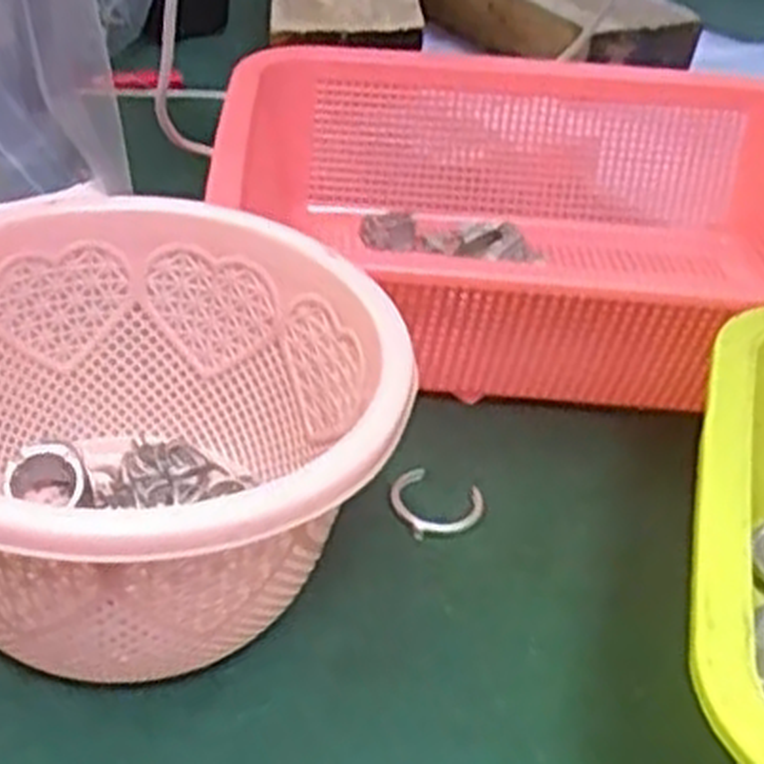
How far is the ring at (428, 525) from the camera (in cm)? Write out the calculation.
Opposite edges: (390, 503), (485, 503)
Actual size ≈ 3.2 cm
Apparent size = 485 − 390 = 95 px
Focal length ≈ 1110 px
Depth = focal length × actual size ÷ apparent size = 1110 × 3.2 ÷ 95 = 37.4 cm
